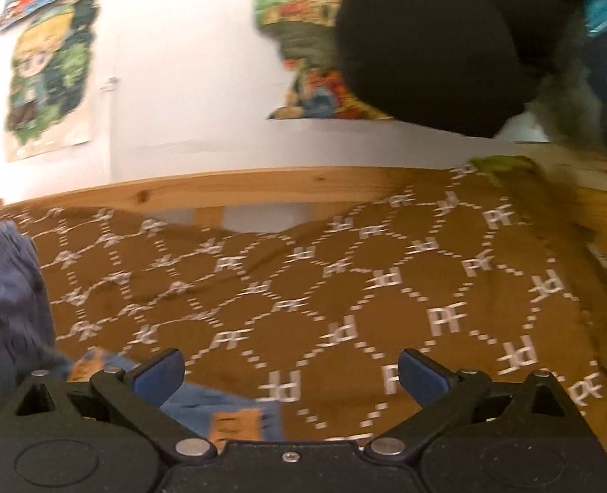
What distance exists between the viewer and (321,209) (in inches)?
20.28

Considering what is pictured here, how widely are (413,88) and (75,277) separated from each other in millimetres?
489

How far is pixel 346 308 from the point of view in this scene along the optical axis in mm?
303

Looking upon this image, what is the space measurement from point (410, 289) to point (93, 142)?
1.974 feet

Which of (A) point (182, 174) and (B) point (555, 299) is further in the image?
(A) point (182, 174)

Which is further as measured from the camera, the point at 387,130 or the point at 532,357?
the point at 387,130

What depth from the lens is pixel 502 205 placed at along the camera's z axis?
0.330 meters

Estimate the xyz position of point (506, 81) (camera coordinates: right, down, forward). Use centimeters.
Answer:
(20.9, -17.3, 26.4)

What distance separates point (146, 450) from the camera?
1.91 inches

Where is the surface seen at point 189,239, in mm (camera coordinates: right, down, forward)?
(-174, -12, 489)

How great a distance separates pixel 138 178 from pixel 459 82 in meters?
0.531

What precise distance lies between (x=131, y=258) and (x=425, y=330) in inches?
15.66

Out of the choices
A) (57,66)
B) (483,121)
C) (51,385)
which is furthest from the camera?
(57,66)

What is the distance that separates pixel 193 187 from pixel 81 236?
0.648 ft

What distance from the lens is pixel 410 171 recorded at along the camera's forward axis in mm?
508

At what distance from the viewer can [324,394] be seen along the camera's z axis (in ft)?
0.790

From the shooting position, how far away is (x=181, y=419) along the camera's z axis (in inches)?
8.45

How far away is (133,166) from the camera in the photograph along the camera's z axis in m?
0.543

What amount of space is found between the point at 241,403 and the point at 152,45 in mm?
615

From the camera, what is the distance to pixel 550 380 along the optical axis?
0.230 ft

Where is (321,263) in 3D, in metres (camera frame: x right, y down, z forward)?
(0.022, 0.021, 0.398)

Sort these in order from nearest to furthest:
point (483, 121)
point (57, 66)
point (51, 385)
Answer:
point (51, 385), point (483, 121), point (57, 66)

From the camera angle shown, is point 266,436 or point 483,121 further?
point 483,121
